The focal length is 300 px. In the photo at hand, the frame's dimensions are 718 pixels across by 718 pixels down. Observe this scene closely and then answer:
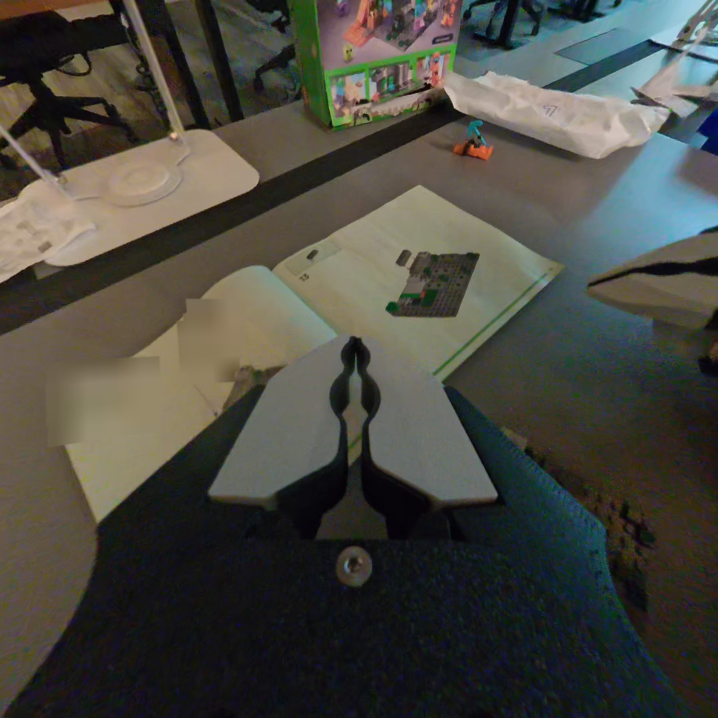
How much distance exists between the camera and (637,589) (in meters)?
0.160

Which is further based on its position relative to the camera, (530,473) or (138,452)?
(138,452)

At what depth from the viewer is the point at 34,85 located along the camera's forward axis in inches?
55.95

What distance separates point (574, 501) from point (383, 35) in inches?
19.68

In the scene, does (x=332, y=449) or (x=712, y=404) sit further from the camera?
(x=712, y=404)

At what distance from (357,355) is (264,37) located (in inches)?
146.07

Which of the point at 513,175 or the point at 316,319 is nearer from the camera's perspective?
the point at 316,319

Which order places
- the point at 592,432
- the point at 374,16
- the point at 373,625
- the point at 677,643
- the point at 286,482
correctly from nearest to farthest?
the point at 373,625, the point at 286,482, the point at 677,643, the point at 592,432, the point at 374,16

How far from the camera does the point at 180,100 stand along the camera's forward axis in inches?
75.16

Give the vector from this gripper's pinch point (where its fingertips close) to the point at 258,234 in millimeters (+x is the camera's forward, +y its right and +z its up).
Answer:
(161, -100, 117)

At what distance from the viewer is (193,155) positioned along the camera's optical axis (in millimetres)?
368

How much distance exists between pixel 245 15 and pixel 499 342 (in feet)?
14.130

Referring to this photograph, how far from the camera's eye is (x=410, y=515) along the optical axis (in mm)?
69

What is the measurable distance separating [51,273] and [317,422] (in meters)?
0.350

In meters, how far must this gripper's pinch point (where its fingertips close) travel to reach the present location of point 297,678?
0.117

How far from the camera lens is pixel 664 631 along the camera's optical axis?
15.4 cm

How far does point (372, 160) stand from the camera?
1.207ft

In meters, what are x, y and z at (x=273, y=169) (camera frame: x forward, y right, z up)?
(0.359, -0.102, 0.226)

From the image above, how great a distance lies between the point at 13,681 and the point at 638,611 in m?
0.312

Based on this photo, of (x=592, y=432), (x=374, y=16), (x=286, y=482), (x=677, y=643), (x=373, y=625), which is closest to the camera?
(x=373, y=625)

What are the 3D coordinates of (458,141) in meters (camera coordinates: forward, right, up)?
(0.378, 0.125, 0.273)

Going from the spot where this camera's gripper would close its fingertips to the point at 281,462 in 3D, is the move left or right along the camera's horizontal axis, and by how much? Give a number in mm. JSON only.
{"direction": "left", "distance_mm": 17}

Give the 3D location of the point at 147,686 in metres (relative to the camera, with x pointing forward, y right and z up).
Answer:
(0.038, -0.026, -0.041)

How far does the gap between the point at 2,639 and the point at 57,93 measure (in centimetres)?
325.7

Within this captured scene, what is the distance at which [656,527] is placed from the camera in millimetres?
177

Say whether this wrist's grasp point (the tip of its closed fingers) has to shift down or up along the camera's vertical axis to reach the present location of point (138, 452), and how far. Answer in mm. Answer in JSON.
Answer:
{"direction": "down", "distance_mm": 71}

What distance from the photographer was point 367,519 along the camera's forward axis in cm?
18.0
